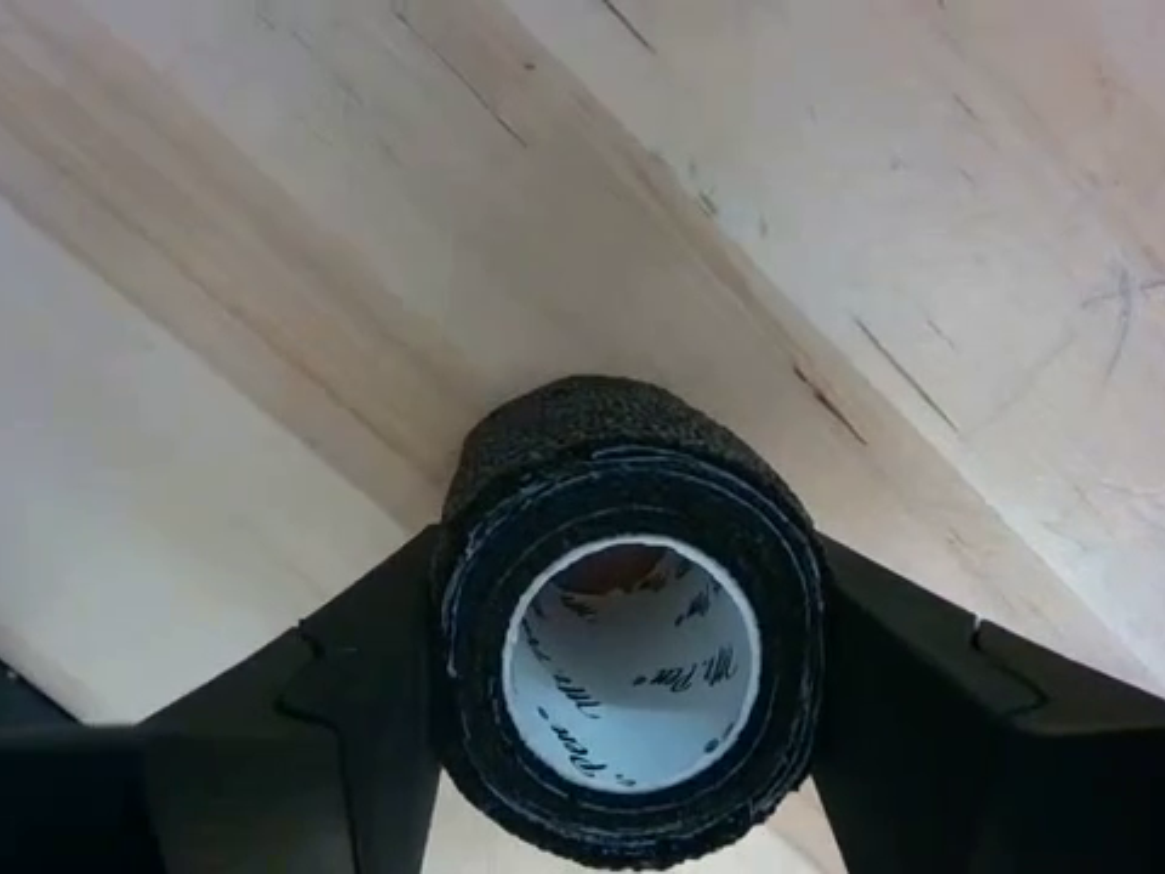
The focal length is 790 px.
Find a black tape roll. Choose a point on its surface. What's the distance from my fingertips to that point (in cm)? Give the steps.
Where the fingertips would meet: pixel (631, 567), depth ≈ 10.9 cm
Black tape roll: pixel (598, 462), depth ≈ 8.0 cm
Forward = object depth − fingertip depth = 8.0 − 10.9 = -2.9 cm
Right of the fingertips ≈ -0.6 cm
Down from the fingertips ≈ -1.6 cm
Straight-line distance = √(forward² + right² + down²) = √((-2.9)² + (-0.6)² + (-1.6)²) = 3.4 cm
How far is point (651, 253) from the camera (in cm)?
12.7
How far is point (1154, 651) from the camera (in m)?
0.143
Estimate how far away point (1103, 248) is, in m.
0.127
